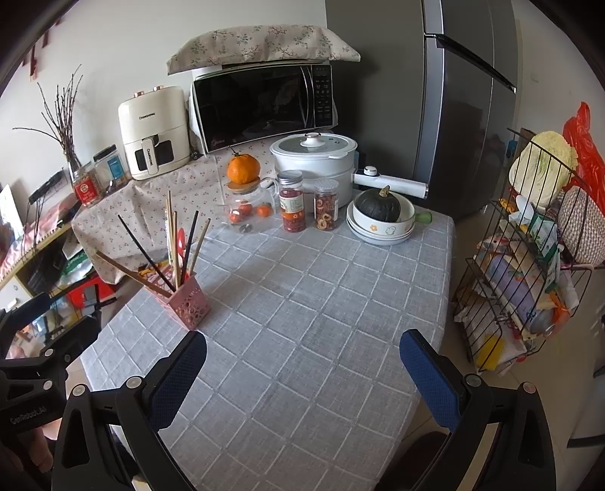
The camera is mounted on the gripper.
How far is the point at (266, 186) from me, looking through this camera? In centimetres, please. From the viewpoint of this photo, the point at (266, 186) is 57.3cm away.
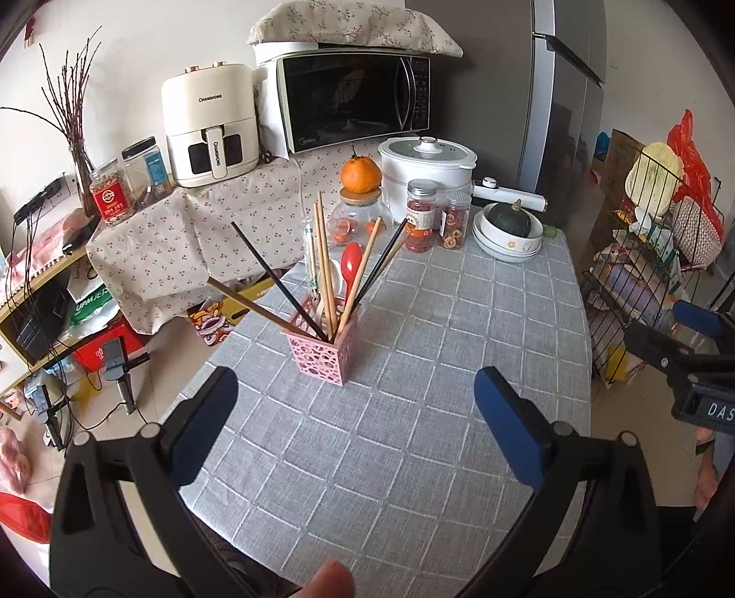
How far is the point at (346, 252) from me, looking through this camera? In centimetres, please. From the viewpoint of this photo, the point at (346, 252) is 32.1cm away.
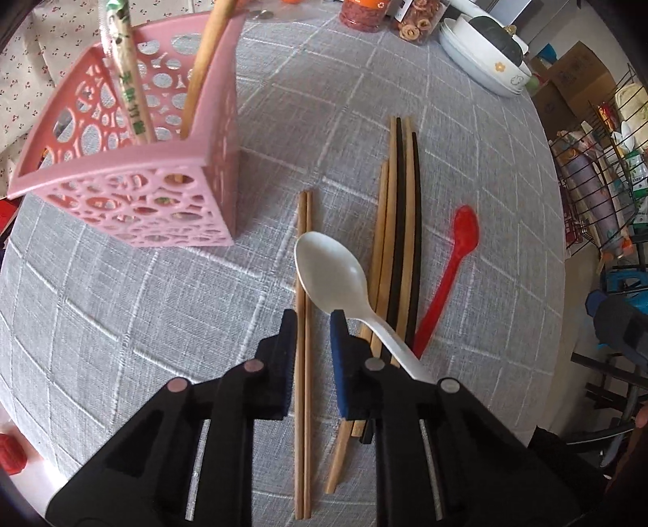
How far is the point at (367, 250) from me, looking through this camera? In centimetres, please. From the viewpoint of this photo, the point at (367, 250) is 15.4cm away.
